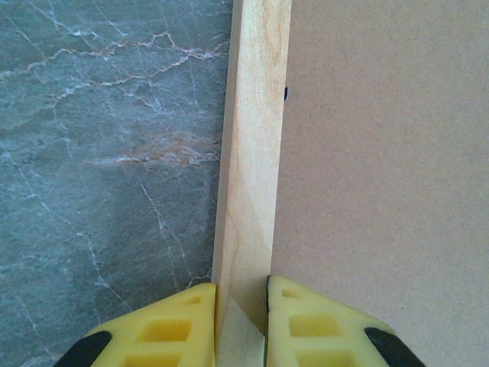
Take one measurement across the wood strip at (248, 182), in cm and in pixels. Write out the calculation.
Real size ~ 1.9 cm
Edge pixels: (220, 180), (277, 184)
Size in the image = sqrt((277 - 220)**2 + (184 - 180)**2) = 57 px
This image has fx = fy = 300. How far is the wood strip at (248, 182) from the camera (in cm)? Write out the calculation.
Depth = focal length * real size / size in the image = 300 * 1.9 / 57 = 10.0 cm
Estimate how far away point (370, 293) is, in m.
0.119
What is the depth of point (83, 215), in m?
0.089
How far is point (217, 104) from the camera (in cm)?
9.9
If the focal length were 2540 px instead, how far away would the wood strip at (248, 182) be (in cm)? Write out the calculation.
Depth = focal length * real size / size in the image = 2540 * 1.9 / 57 = 84.7 cm
